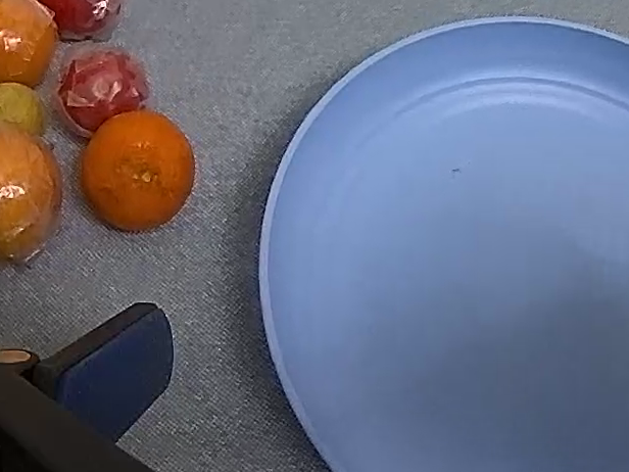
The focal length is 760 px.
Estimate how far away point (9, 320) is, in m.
0.21
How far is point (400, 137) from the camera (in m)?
0.26
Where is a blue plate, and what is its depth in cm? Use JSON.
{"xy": [494, 219], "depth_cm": 25.9}
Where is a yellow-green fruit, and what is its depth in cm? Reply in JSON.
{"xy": [6, 103], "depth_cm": 22.3}
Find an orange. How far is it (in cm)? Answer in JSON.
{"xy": [137, 168], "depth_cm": 21.7}
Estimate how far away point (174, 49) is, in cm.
27.6
